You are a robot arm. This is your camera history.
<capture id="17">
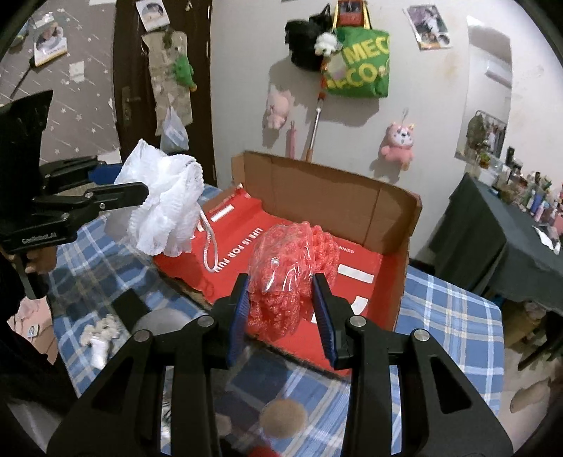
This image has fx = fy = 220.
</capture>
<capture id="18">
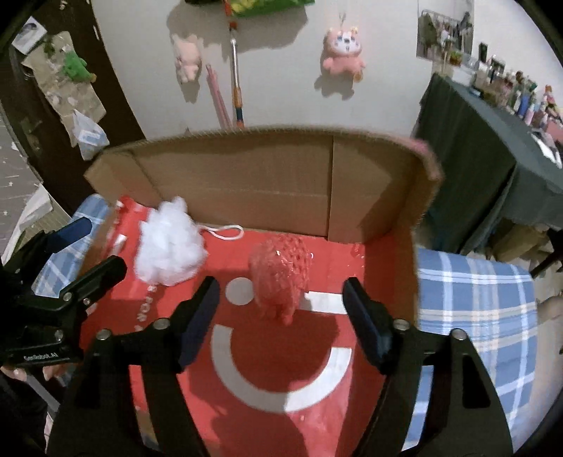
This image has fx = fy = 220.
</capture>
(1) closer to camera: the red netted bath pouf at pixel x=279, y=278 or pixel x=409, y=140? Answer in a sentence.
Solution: Pixel x=409, y=140 is closer to the camera.
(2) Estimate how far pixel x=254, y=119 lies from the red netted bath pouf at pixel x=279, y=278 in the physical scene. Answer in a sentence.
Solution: I'd say 113.8 cm.
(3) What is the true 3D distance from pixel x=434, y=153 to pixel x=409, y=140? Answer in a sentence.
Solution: That's roughly 85.3 cm.
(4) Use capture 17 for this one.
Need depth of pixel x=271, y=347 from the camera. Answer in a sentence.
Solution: Its depth is about 23.4 cm.
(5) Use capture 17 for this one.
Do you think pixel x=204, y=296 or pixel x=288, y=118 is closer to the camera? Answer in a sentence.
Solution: It looks like pixel x=204, y=296 is nearer.
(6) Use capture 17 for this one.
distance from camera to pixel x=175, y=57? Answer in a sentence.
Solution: It's 101.6 cm away.
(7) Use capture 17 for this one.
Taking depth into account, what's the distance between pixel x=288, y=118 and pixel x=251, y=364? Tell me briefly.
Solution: About 136.2 cm.
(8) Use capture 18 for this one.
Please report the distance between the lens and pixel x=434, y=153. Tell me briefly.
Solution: Maybe 71.5 cm.
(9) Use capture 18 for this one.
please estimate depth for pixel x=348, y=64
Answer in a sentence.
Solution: The depth is 68.0 cm.
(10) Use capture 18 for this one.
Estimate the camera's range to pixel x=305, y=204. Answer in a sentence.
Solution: It's about 20.6 cm away.
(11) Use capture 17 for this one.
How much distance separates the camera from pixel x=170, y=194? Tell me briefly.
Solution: Around 14.8 cm.
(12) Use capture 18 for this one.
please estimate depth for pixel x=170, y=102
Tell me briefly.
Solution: Approximately 109.0 cm.
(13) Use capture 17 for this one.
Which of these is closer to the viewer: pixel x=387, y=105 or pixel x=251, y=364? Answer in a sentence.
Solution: Pixel x=251, y=364 is nearer.
